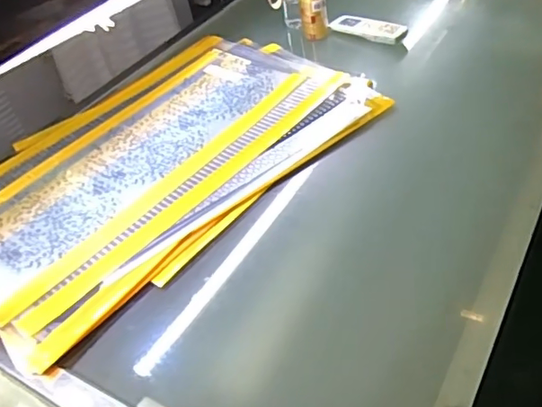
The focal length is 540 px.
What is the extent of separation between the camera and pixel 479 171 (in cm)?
69.8

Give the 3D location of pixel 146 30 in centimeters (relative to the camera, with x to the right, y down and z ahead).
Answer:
(-38.2, -53.8, 169.1)

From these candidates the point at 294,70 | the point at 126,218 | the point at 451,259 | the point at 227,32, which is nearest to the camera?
the point at 451,259

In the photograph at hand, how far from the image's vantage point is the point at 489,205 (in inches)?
25.76

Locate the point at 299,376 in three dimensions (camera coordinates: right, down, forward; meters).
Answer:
(0.031, 0.180, 0.570)

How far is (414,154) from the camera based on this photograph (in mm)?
745

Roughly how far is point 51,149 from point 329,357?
22.19 inches

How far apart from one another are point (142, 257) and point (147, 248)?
0.59 inches

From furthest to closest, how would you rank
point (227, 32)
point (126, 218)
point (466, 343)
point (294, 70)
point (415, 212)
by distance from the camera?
point (227, 32)
point (294, 70)
point (126, 218)
point (415, 212)
point (466, 343)

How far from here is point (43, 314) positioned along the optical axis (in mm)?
643

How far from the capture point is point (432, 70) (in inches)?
39.35

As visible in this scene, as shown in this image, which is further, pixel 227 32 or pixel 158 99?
pixel 227 32

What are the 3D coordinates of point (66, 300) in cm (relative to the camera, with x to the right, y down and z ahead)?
(-23.4, 11.1, 65.2)

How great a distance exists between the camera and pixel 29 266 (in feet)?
2.314

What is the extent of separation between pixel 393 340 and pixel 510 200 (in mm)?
237

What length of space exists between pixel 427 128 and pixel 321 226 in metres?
0.234

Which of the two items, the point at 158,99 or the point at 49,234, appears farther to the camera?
the point at 158,99

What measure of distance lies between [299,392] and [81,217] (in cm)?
38.6

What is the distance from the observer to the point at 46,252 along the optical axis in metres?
0.720

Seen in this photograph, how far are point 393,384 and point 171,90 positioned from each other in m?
0.642

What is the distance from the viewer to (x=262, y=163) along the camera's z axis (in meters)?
0.772

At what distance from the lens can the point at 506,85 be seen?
2.732 feet

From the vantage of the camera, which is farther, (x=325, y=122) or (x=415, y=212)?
(x=325, y=122)
